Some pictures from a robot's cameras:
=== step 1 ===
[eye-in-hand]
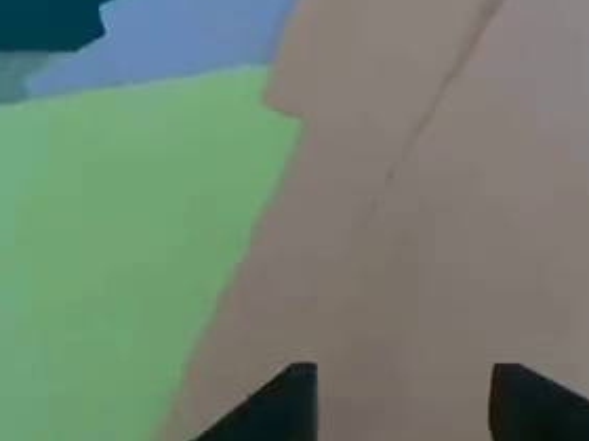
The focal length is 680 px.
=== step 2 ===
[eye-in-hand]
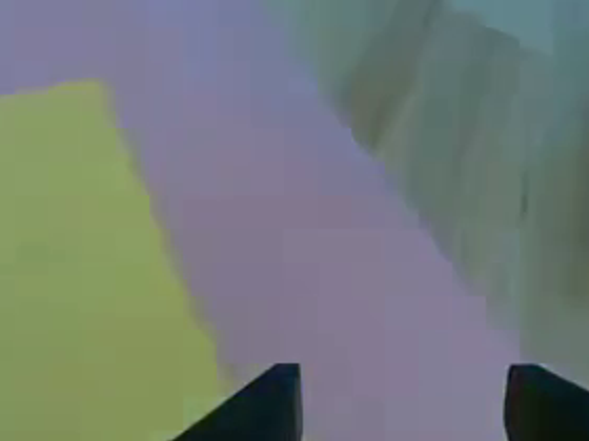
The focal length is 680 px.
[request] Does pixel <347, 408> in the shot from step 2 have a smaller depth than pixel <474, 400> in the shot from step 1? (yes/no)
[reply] no
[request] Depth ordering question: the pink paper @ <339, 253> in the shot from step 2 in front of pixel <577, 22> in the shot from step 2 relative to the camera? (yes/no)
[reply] yes
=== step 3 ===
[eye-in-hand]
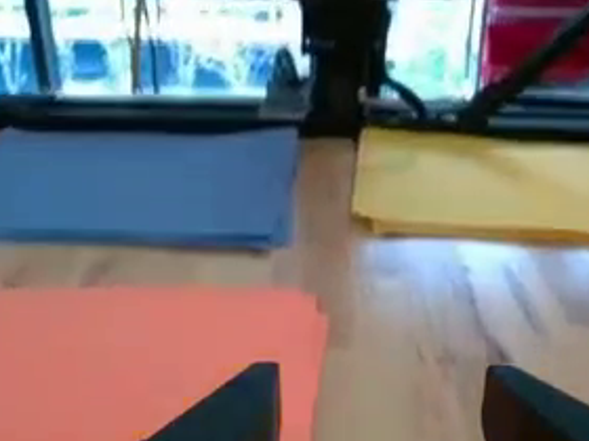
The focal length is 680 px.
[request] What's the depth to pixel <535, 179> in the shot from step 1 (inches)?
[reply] around 5 in
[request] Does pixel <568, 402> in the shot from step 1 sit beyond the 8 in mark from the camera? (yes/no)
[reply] no
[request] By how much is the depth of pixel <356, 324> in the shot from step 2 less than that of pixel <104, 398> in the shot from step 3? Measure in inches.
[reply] 5 in
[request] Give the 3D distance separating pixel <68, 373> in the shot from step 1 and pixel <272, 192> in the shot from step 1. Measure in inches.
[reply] around 2 in
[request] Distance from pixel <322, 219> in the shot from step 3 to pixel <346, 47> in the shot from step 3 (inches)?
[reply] around 10 in
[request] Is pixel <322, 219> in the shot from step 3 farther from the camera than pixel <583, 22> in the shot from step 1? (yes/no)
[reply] yes
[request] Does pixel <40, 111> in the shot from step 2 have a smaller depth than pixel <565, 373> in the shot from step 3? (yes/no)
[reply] yes
